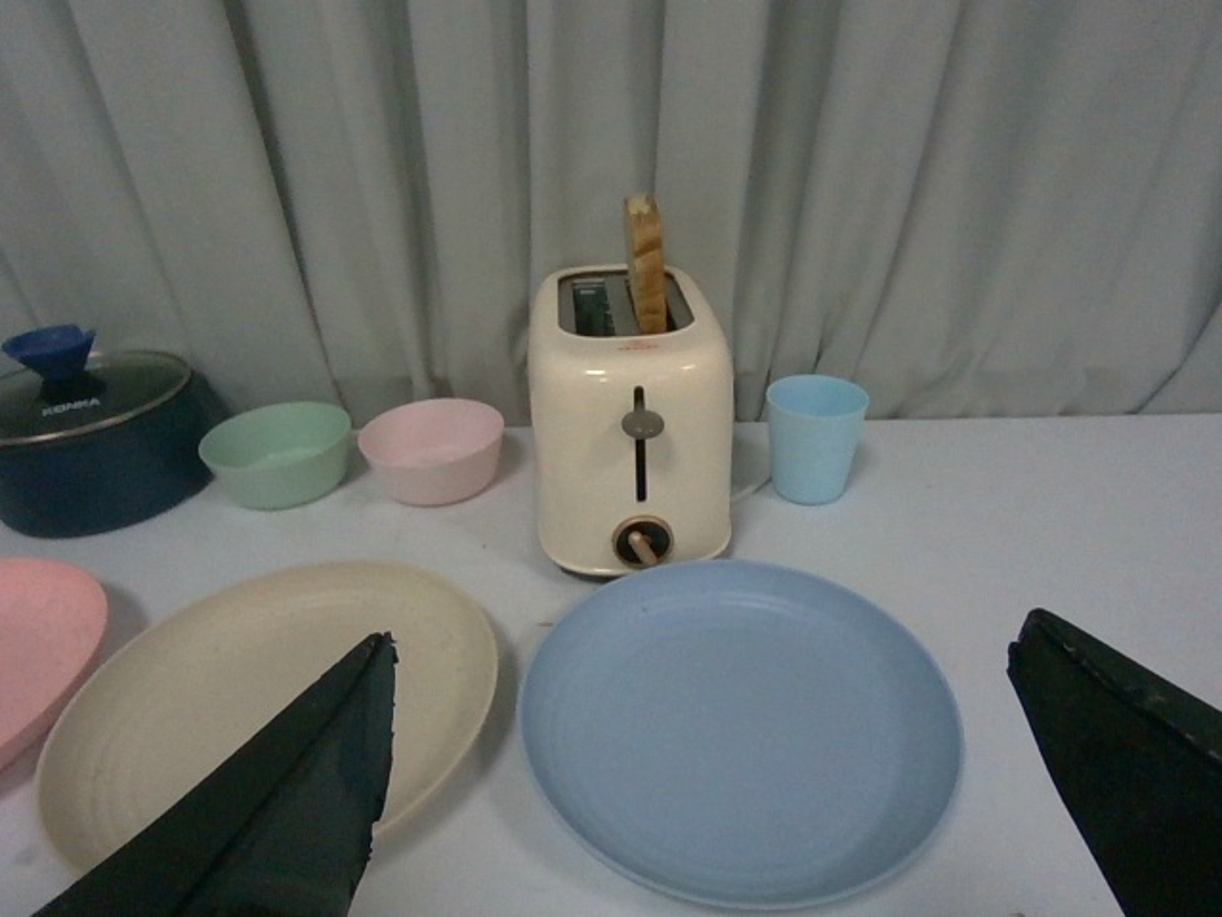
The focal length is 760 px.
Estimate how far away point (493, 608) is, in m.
0.512
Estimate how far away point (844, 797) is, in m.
0.369
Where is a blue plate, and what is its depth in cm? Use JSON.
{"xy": [739, 725], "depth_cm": 40.9}
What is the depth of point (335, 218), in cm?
61.3
